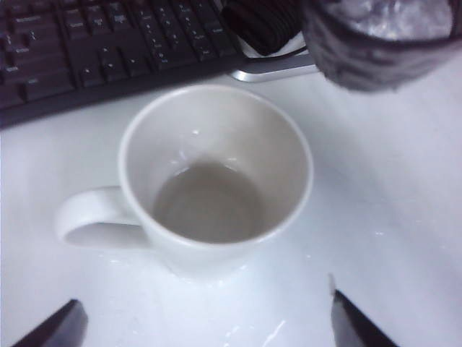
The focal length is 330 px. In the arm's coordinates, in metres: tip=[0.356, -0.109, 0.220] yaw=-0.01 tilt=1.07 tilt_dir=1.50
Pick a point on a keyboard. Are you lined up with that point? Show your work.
Keyboard: pixel (86, 50)
Spot straight below the gripper: below the image
Error right in the image ≈ -0.116 m
Error up in the image ≈ 0.222 m
Image right, in the arm's axes = (cos(yaw), sin(yaw)) = (cos(-0.01), sin(-0.01)) = (1.000, -0.010)
Image up, in the arm's axes = (-sin(yaw), cos(yaw)) = (0.010, 1.000)
Move = error right × image right + error up × image up = -0.116 × (1.000, -0.010) + 0.222 × (0.010, 1.000) = (-0.114, 0.223) m
New position = tip + move = (0.356, -0.109) + (-0.114, 0.223) = (0.242, 0.114) m
Length of the move = √((-0.114)² + 0.223²) = 0.250 m
Lined up (within 0.02 m)? 0.250 ≥ 0.02, so no
